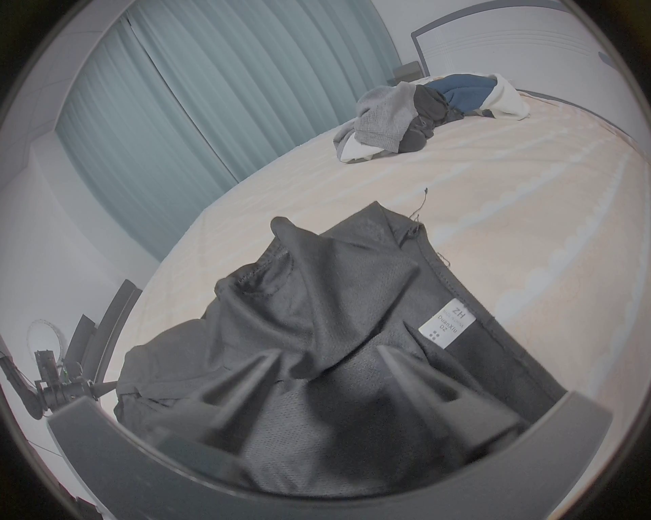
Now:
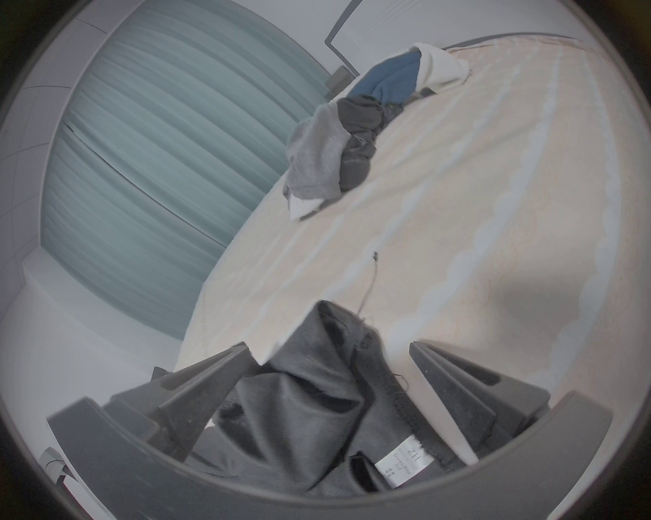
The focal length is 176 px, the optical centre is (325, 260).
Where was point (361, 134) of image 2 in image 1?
[425, 119]
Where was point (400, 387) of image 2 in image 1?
[443, 265]
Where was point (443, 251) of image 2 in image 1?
[478, 197]
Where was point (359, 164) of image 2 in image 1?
[421, 136]
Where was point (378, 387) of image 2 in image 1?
[424, 263]
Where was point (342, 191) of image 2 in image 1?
[399, 150]
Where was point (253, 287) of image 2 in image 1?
[281, 204]
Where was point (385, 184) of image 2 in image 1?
[439, 155]
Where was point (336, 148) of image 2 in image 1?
[407, 116]
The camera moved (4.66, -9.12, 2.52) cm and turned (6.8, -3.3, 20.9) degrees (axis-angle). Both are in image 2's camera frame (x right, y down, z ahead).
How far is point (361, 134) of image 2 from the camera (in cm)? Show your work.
In image 1: (425, 119)
Lens distortion: too large to triangulate
Estimated depth ≈ 28.1 cm
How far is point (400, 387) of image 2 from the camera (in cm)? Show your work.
In image 1: (443, 265)
Lens distortion: too large to triangulate
Estimated depth ≈ 8.5 cm
